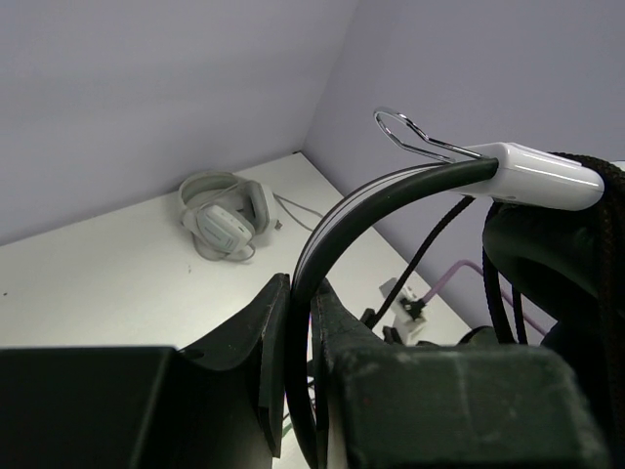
* **pixel [52, 88] distance from viewpoint:** 51.8 centimetres.
* **pixel [477, 183] z distance from camera:** 12.4 centimetres.
* **depth margin pixel [415, 50] over pixel [112, 60]:** 20.0 centimetres.
* **depth at pixel [584, 214]:** 12.4 centimetres.
* **estimated depth of pixel [375, 240]:** 94.3 centimetres.
* **pixel [41, 344] distance from lens:** 56.8 centimetres.
* **pixel [375, 240] to pixel [584, 214] dist:** 82.1 centimetres.
